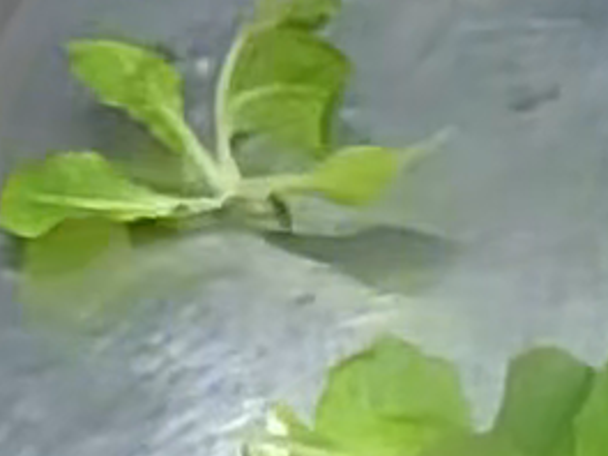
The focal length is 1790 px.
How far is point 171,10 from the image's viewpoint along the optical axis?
0.61m

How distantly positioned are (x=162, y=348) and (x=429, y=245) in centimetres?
8.8

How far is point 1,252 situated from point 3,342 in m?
0.03

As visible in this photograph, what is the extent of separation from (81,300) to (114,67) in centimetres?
7.1

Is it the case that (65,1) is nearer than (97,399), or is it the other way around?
(97,399)

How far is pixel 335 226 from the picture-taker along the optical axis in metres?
0.56

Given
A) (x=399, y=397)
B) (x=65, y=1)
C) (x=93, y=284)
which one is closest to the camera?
(x=399, y=397)

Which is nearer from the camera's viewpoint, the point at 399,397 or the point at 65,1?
the point at 399,397

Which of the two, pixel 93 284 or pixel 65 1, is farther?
pixel 65 1

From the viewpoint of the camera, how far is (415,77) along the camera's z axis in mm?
593

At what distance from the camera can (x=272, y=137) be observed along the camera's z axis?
56.9cm

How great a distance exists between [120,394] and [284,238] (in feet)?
0.23

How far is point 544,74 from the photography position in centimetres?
58.8

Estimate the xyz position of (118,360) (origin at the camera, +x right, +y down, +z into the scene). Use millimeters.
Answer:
(-55, 39, 537)

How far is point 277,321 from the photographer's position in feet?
1.78

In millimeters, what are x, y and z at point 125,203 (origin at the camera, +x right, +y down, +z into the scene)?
(-53, -7, 542)

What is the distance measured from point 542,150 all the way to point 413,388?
0.355ft

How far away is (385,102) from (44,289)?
0.13 meters

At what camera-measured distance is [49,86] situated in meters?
0.59

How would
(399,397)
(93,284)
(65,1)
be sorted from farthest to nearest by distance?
1. (65,1)
2. (93,284)
3. (399,397)

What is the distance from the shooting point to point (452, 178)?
1.870ft

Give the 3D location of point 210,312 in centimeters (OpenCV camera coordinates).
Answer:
(-2.8, 2.5, 54.5)

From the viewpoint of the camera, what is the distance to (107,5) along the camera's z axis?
612 mm
